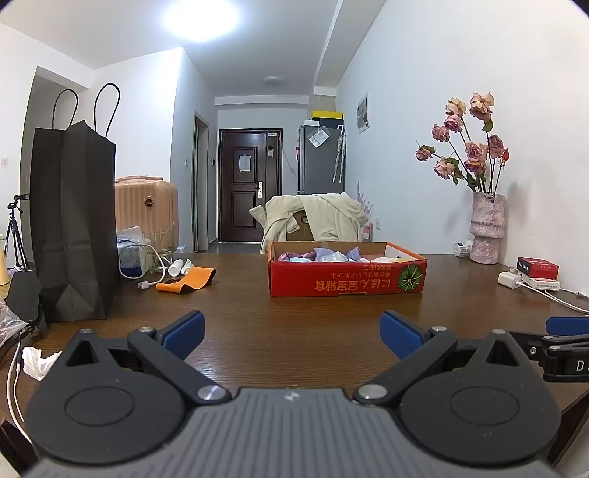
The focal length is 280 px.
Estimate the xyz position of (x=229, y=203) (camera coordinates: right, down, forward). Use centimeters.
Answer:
(-115.7, -76.4, 488.7)

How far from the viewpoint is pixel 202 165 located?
4.08 metres

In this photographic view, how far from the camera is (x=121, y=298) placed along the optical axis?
0.46 metres

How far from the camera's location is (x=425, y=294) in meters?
0.53

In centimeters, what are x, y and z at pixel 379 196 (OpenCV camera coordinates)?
(68.9, -38.8, 210.4)

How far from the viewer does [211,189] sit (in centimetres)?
451.9

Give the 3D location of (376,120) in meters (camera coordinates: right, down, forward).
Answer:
(0.689, -1.032, 2.039)

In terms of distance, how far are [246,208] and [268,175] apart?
28.66 inches

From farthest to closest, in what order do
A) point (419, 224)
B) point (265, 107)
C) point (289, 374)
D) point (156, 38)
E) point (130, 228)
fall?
point (265, 107)
point (156, 38)
point (419, 224)
point (130, 228)
point (289, 374)

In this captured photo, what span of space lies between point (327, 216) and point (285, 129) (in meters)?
3.84

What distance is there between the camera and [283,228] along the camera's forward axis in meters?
1.37

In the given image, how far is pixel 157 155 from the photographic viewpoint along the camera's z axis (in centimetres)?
262.3

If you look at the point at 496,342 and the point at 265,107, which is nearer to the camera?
the point at 496,342

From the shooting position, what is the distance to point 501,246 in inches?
30.66

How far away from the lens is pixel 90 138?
33.9 centimetres

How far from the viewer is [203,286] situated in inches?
21.90

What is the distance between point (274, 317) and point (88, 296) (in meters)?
0.32

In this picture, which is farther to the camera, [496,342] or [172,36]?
[172,36]

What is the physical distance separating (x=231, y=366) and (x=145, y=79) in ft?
11.13

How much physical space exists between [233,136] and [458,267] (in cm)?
472.3

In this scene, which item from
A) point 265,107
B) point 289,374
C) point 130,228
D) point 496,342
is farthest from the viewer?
point 265,107

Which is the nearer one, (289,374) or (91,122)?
(289,374)

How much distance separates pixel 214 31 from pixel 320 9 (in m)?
1.13
